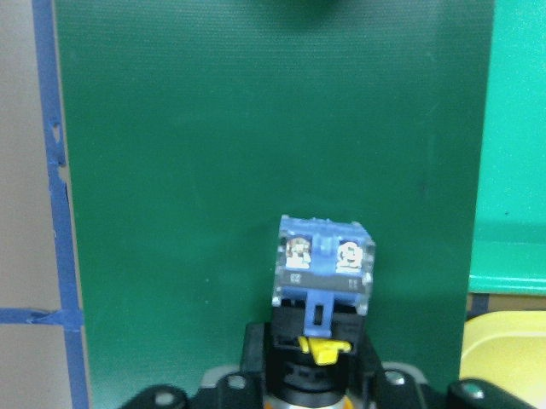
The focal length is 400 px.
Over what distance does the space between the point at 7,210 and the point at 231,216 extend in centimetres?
15.1

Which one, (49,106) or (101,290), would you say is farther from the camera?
(49,106)

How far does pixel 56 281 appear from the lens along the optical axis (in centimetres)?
22.6

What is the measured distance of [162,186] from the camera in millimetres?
144

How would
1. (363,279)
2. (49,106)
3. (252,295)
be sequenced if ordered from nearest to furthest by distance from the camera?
(363,279)
(252,295)
(49,106)

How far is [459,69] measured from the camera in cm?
13.7

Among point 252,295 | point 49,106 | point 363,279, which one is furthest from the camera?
point 49,106

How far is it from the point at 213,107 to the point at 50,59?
0.402ft

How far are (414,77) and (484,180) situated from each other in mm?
107

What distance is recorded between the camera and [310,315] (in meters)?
0.13

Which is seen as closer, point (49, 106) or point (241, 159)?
point (241, 159)

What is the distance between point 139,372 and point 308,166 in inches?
4.14

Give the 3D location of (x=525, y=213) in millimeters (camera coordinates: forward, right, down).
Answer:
(219, 139, 5)

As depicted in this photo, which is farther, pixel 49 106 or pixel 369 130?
pixel 49 106

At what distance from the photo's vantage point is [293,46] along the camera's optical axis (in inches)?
5.34

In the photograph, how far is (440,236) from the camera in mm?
148

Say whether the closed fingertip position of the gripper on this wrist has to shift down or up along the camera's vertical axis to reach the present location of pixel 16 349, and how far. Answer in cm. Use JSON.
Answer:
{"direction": "down", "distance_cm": 2.9}

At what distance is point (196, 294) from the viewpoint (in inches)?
5.98

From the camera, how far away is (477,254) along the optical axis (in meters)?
0.21

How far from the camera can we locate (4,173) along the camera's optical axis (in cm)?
21.5

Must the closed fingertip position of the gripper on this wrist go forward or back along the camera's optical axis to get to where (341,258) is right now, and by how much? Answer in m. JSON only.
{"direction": "back", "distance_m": 0.028}

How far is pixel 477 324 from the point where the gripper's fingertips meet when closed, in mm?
100

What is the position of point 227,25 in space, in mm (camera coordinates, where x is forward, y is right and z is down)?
(134, -16, -61)

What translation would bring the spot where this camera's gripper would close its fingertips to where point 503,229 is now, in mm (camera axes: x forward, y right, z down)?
(61, 116, -44)

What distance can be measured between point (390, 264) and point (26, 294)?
20.4 centimetres

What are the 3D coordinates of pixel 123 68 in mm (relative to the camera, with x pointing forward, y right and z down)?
(136, -52, -47)

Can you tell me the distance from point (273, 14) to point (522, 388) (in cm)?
25.6
